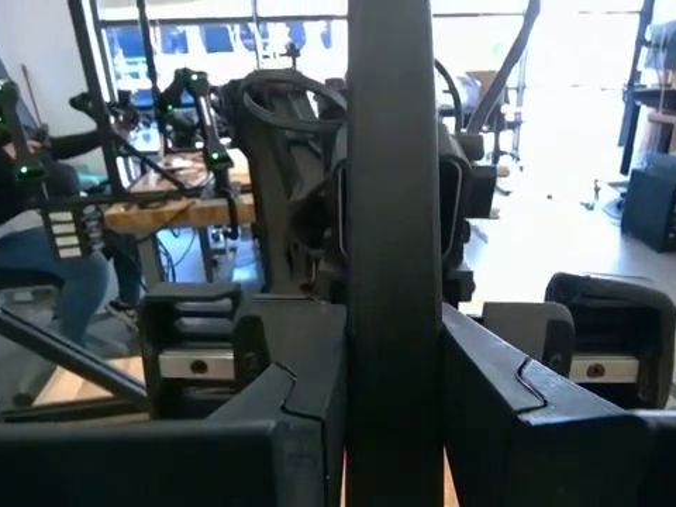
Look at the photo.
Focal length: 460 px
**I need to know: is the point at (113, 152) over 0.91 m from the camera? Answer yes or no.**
yes

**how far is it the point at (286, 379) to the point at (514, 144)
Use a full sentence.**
The Euclidean distance from the point at (286, 379) to the point at (514, 144) measures 5.42 m.

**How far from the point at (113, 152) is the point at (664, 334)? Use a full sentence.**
The 3D distance between the point at (664, 334) and the point at (113, 152) comes to 1.67 m.

